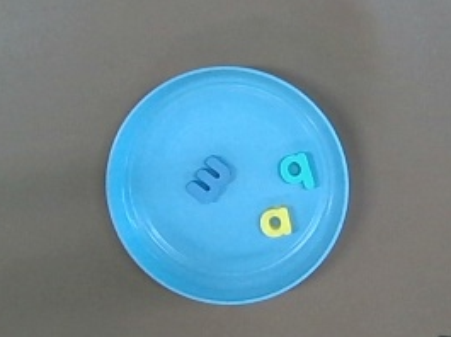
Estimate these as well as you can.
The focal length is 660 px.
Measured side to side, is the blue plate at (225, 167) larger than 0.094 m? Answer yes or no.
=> Yes.
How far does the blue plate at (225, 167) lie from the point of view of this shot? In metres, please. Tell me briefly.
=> Roughly 0.553 m from the viewpoint.
